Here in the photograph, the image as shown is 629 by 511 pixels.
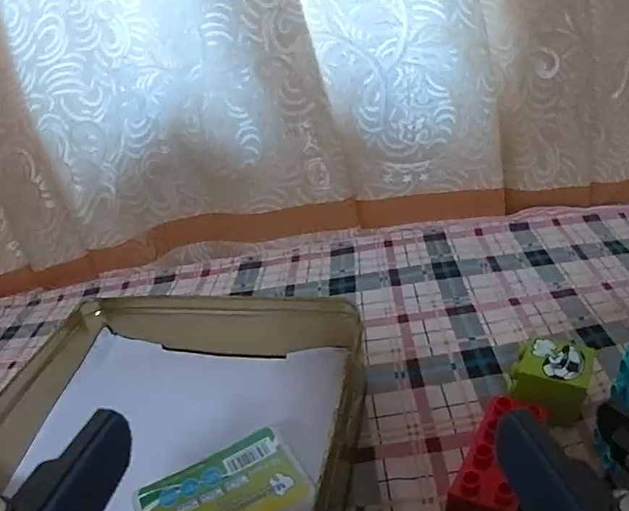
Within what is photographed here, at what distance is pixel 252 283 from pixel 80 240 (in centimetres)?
19.8

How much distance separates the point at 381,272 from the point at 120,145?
0.887 ft

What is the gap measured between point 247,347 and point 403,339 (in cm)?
10.2

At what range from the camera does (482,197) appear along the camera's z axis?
1.339 feet

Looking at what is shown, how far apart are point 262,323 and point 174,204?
0.714 ft

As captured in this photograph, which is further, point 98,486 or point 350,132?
point 350,132

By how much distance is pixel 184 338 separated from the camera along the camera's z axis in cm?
28.7

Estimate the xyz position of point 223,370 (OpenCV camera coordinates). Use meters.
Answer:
(-0.058, 0.072, 0.268)

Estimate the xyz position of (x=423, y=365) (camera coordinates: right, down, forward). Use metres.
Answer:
(0.066, 0.066, 0.256)

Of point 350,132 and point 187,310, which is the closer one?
point 187,310

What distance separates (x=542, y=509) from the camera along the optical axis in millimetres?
73

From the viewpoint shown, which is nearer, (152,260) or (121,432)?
(121,432)

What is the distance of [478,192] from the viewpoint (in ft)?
1.330

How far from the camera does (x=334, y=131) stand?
1.238ft

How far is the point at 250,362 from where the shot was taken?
27.0cm

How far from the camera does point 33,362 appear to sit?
0.761 feet

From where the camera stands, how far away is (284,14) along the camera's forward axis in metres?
0.312

